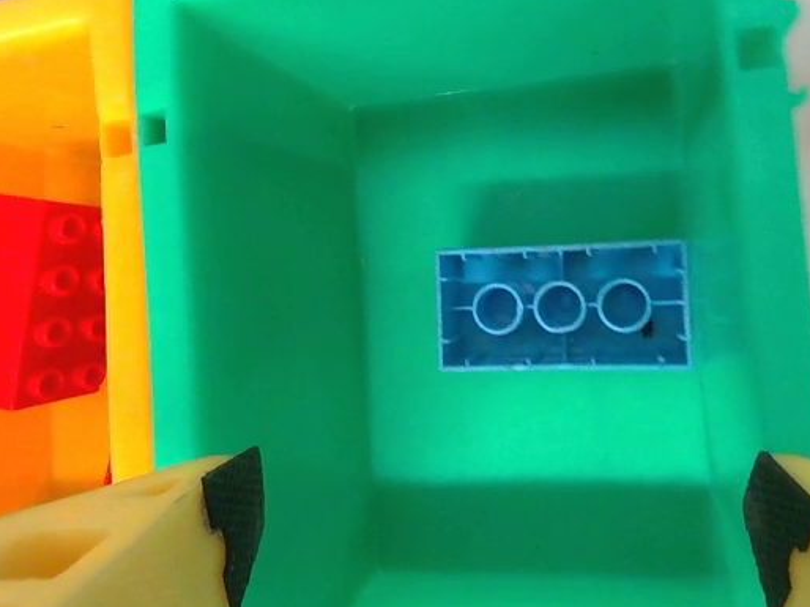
Input: Which sits closer to the frame's right border: the red lego at pixel (48,245) or the blue lego at pixel (598,305)?
Output: the blue lego
Input: Would a gripper entering from the right border of the photo reach the blue lego at pixel (598,305) sooner than one entering from the left border?
Output: yes
Input: Counting pixel columns from the left edge, does the red lego at pixel (48,245) come after the middle column?
Output: no
Input: Which side of centre would the green bin at pixel (535,65) appear on in a copy of this photo wrongly mirrored left-to-right twice, left or right?
Output: right
